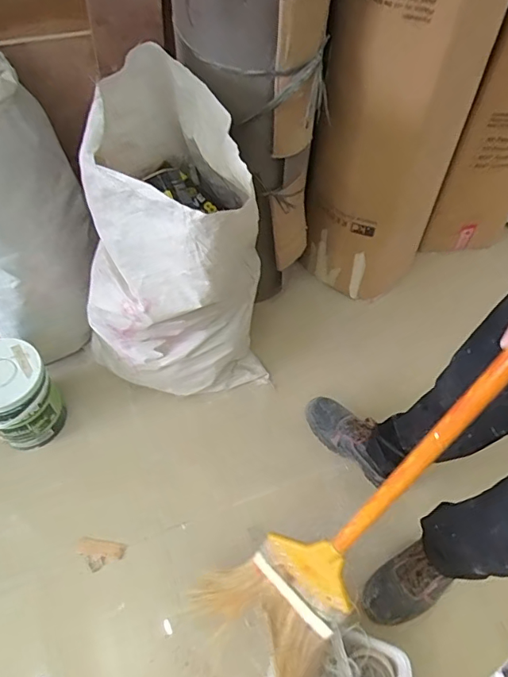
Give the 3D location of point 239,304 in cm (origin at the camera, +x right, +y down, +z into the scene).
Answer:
(-3.3, -7.9, 111.8)

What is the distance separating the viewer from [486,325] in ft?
2.352

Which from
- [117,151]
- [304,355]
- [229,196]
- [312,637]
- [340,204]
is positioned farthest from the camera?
[304,355]

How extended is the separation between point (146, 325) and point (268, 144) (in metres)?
0.442

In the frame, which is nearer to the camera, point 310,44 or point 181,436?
point 310,44

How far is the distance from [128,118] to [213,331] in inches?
18.69

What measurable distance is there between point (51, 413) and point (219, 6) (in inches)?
34.82

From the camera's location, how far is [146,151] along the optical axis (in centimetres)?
95.3

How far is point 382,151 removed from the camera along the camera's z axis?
1086 mm

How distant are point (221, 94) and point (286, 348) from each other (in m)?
0.709

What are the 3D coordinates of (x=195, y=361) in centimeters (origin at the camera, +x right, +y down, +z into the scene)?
(-13.8, 5.4, 115.2)

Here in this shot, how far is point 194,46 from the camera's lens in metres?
0.837

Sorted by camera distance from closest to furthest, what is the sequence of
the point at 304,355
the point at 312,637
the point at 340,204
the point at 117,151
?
the point at 312,637, the point at 117,151, the point at 340,204, the point at 304,355

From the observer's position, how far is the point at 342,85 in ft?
3.327

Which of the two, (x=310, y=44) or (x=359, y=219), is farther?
(x=359, y=219)

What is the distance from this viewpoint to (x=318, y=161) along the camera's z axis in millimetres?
1130

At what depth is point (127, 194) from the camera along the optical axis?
725 millimetres

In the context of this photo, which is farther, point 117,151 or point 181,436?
point 181,436

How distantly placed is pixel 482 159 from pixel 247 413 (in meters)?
0.931

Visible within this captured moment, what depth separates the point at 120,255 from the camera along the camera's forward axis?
85.1 centimetres

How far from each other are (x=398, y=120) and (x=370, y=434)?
68.4 centimetres

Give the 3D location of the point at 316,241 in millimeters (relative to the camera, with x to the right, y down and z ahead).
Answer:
(178, -276, 1373)

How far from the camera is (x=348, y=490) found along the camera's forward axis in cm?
113.4
